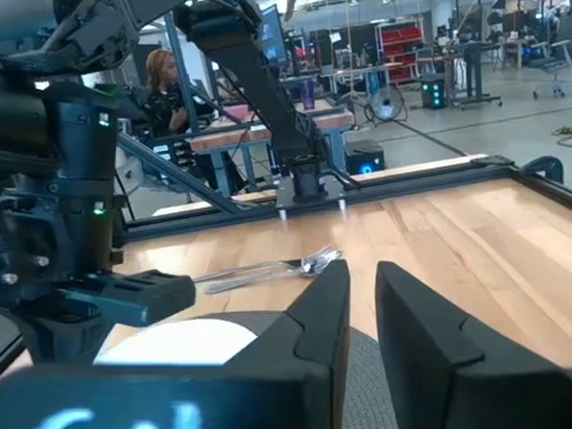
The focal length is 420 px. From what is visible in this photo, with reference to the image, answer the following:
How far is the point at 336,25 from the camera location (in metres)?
4.300

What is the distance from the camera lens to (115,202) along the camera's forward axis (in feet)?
0.909

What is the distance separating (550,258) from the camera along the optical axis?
1.528 ft

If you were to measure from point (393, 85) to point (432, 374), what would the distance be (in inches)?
191.89

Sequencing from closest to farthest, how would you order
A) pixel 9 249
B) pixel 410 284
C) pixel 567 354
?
pixel 410 284 → pixel 9 249 → pixel 567 354

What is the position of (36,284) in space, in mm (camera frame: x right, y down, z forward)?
(-137, 39, 243)

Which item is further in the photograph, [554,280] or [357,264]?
[357,264]

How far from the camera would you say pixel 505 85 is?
15.466ft

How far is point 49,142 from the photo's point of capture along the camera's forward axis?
24.3 centimetres

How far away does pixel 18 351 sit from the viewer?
0.515 m

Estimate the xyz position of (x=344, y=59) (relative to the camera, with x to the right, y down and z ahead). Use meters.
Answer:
(0.632, -1.644, 4.409)

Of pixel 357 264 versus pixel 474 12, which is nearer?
pixel 357 264

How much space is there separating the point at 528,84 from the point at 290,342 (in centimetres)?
560.4

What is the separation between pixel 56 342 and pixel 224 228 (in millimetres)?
533

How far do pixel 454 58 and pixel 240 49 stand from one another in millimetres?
4660

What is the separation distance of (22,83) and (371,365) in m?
0.325

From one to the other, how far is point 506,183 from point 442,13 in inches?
171.88

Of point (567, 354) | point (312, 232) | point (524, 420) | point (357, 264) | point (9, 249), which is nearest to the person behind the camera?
point (524, 420)

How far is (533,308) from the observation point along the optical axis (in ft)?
1.277

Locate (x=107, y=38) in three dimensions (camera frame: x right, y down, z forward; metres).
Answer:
(-0.106, -0.106, 0.260)

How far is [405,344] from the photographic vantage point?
0.080 meters

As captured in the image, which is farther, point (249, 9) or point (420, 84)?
point (420, 84)

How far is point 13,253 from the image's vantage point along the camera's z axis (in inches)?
9.14
